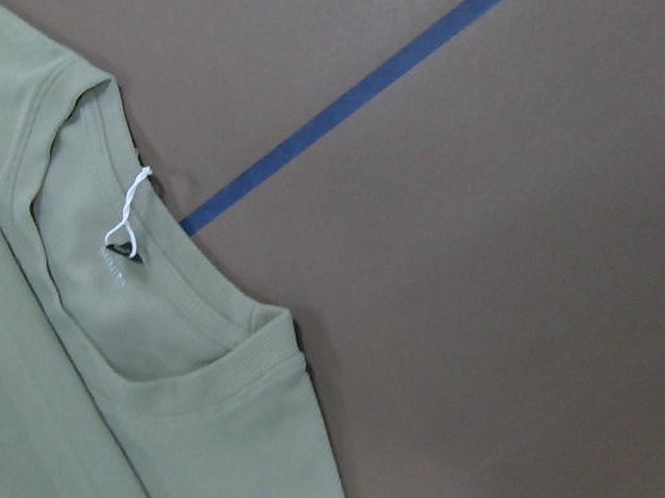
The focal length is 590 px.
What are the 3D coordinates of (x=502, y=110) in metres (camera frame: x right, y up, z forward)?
(0.069, 0.056, 0.245)

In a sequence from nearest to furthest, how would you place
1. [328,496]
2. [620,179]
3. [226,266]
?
[620,179]
[328,496]
[226,266]

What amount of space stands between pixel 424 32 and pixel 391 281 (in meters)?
0.11

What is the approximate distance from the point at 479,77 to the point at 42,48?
0.777 feet

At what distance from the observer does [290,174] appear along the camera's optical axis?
0.27 metres

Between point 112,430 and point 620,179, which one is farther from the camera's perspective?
point 112,430

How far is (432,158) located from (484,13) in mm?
64

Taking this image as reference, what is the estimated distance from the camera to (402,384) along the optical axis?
9.68 inches

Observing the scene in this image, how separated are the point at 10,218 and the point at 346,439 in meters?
0.22

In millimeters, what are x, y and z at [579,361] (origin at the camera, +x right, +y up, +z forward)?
(94, -43, 227)

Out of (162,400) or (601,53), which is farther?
(162,400)

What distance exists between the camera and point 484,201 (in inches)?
9.61

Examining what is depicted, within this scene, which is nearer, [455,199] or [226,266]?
[455,199]

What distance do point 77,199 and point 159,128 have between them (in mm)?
58

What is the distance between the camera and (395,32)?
26.3cm

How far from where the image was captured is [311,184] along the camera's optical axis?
10.38 inches

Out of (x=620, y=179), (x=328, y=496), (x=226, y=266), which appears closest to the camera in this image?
(x=620, y=179)

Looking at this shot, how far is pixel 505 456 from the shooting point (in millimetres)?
231

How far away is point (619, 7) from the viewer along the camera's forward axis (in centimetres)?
23.5

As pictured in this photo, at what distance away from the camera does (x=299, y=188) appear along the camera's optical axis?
265 millimetres

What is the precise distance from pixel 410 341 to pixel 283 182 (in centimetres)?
9.0

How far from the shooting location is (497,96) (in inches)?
9.71

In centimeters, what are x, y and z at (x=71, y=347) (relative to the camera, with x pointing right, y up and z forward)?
(-13.3, -5.0, 29.6)
